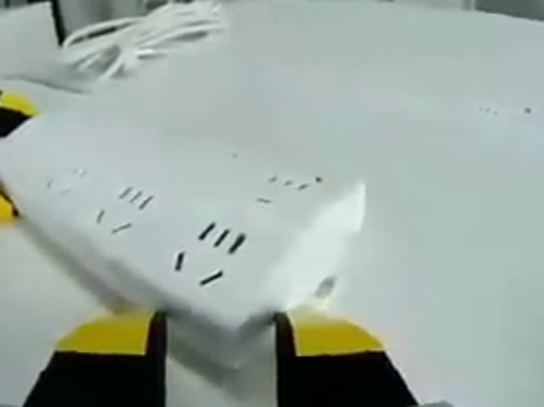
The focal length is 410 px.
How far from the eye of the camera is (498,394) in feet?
0.366

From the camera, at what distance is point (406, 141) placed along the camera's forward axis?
0.847 feet

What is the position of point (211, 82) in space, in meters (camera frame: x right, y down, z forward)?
(-0.056, -0.114, 0.374)

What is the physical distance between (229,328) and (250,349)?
0.038ft

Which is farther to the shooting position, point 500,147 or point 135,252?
point 500,147

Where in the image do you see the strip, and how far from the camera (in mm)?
[174, 215], 159 mm

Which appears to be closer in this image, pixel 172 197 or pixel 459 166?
pixel 172 197

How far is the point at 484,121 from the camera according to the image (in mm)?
279

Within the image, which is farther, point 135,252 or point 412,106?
point 412,106

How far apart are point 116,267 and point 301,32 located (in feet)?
1.640

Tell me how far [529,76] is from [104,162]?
0.416 metres

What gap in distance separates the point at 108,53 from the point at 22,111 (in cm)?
21.1

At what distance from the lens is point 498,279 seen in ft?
0.505

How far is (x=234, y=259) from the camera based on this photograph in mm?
138

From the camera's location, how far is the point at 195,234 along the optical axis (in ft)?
0.488

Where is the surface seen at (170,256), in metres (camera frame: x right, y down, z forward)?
(-0.035, 0.019, 0.143)

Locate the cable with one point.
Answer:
[155,30]

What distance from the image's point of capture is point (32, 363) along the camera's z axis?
0.409ft

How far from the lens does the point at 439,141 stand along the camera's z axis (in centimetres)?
25.6
